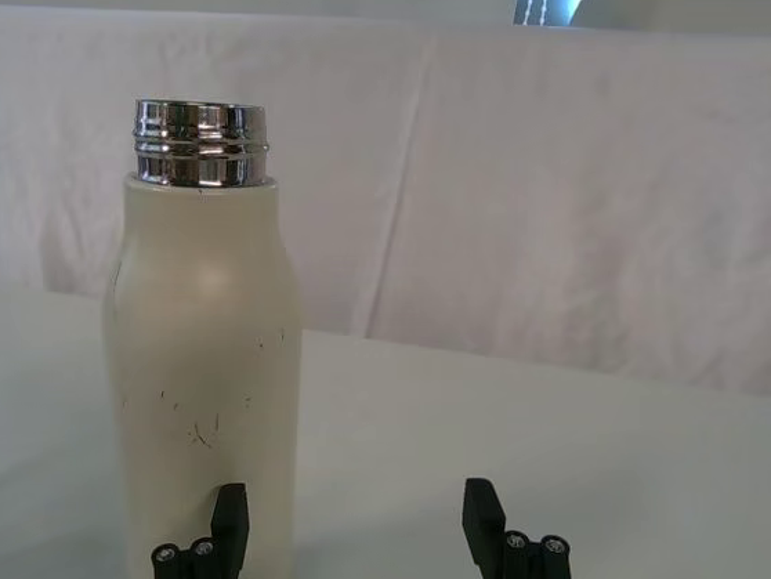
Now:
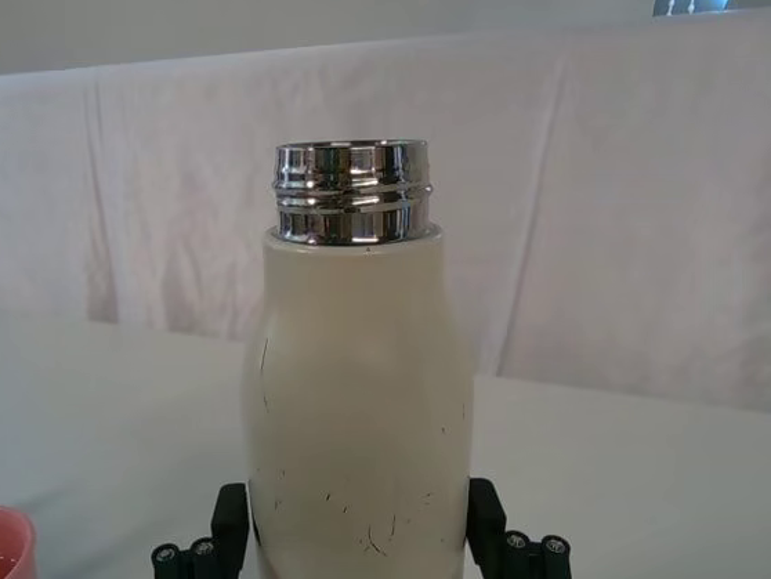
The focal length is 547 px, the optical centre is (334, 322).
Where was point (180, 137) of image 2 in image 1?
[60, 91]
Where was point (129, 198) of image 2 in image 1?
[2, 150]
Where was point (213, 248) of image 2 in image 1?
[95, 207]
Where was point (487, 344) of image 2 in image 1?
[357, 309]
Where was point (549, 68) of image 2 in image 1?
[416, 58]
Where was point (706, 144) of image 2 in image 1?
[541, 138]
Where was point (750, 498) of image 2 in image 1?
[550, 430]
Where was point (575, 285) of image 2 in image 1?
[434, 256]
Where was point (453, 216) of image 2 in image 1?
[330, 188]
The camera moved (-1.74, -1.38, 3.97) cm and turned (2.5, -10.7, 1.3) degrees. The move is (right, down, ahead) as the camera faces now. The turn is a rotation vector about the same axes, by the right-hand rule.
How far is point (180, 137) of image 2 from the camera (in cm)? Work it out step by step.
In image 1: (60, 91)
Lens distortion: small
With the camera's turn undone = (60, 91) rotated by (-2.5, 10.7, -1.3) degrees = (177, 138)
Parallax in x = 177 - 180 = -3 px, too small to triangulate
Depth by eye ≈ 65.5 cm
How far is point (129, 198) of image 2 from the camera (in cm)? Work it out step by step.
In image 1: (2, 150)
Lens distortion: small
With the camera's turn undone = (2, 150) rotated by (-2.5, 10.7, -1.3) degrees = (129, 195)
Parallax in y = 195 - 198 = -3 px, too small to triangulate
Depth by eye ≈ 71.2 cm
